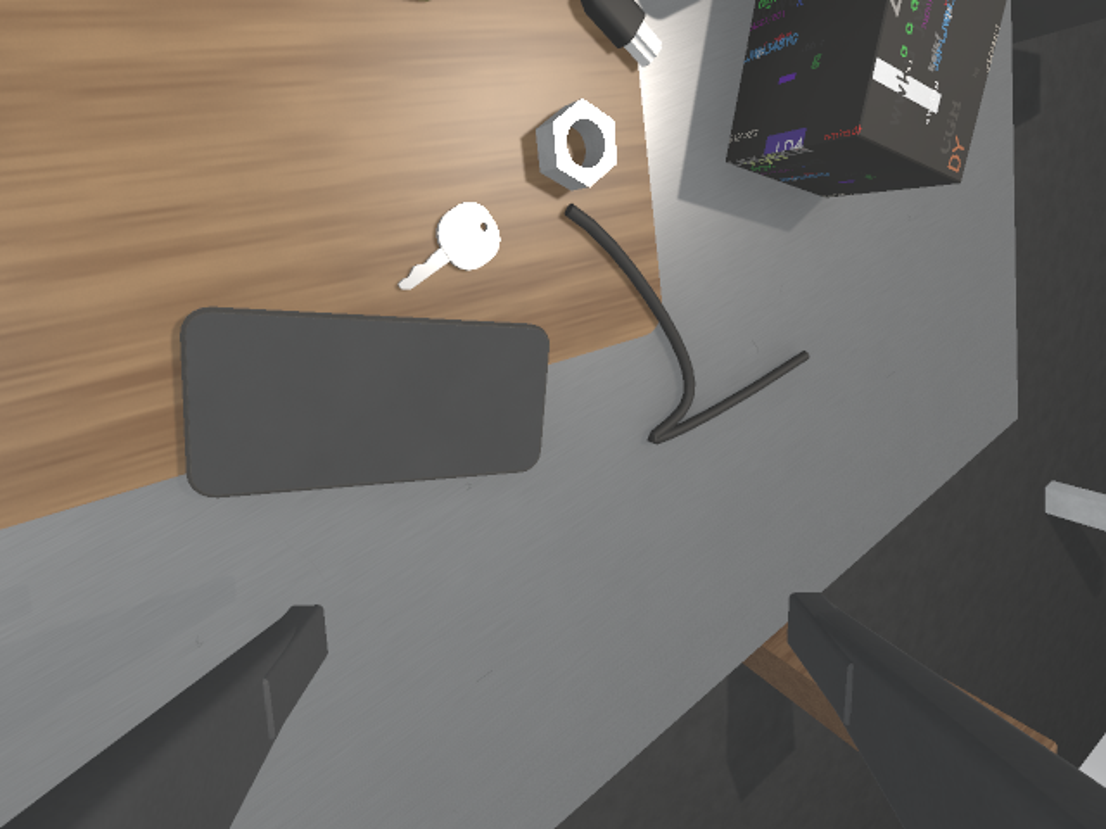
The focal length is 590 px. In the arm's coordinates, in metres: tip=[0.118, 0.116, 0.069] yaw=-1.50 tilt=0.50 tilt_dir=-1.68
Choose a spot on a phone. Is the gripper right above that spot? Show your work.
Phone: pixel (355, 399)
Going straight down, the gripper lands at: (369, 423)
Gap right in the picture ≈ -0.004 m
Gap up in the picture ≈ 0.011 m
Picture right, in the arm's axes = (cos(yaw), sin(yaw)) = (cos(-1.50), sin(-1.50)) = (0.071, -0.997)
Picture up, in the arm's axes = (-sin(yaw), cos(yaw)) = (0.997, 0.071)
Move = gap right × picture right + gap up × picture up = -0.004 × (0.071, -0.997) + 0.011 × (0.997, 0.071) = (0.011, 0.005) m
Goal = tip + move = (0.118, 0.116) + (0.011, 0.005) = (0.129, 0.121) m
Distance to move = √(0.011² + 0.005²) = 0.012 m
Lined up (within 0.02 m)? 0.012 < 0.02, so yes
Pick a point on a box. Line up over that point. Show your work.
Box: pixel (863, 92)
Going straight down, the gripper lands at: (369, 423)
Gap right in the picture ≈ 0.212 m
Gap up in the picture ≈ 0.134 m
Picture right, in the arm's axes = (cos(yaw), sin(yaw)) = (cos(-1.50), sin(-1.50)) = (0.071, -0.997)
Picture up, in the arm's axes = (-sin(yaw), cos(yaw)) = (0.997, 0.071)
Move = gap right × picture right + gap up × picture up = 0.212 × (0.071, -0.997) + 0.134 × (0.997, 0.071) = (0.149, -0.202) m
Goal = tip + move = (0.118, 0.116) + (0.149, -0.202) = (0.267, -0.086) m
Distance to move = √(0.149² + (-0.202)²) = 0.251 m
Lined up already (within 0.02 m)? 0.251 ≥ 0.02, so no
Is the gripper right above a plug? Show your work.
Plug: pixel (624, 26)
Going straight down, the gripper lands at: (369, 423)
Gap right in the picture ≈ 0.130 m
Gap up in the picture ≈ 0.168 m
Picture right, in the arm's axes = (cos(yaw), sin(yaw)) = (cos(-1.50), sin(-1.50)) = (0.071, -0.997)
Picture up, in the arm's axes = (-sin(yaw), cos(yaw)) = (0.997, 0.071)
Move = gap right × picture right + gap up × picture up = 0.130 × (0.071, -0.997) + 0.168 × (0.997, 0.071) = (0.177, -0.118) m
Goal = tip + move = (0.118, 0.116) + (0.177, -0.118) = (0.295, -0.002) m
Distance to move = √(0.177² + (-0.118)²) = 0.213 m
Lined up (within 0.02 m)? 0.213 ≥ 0.02, so no
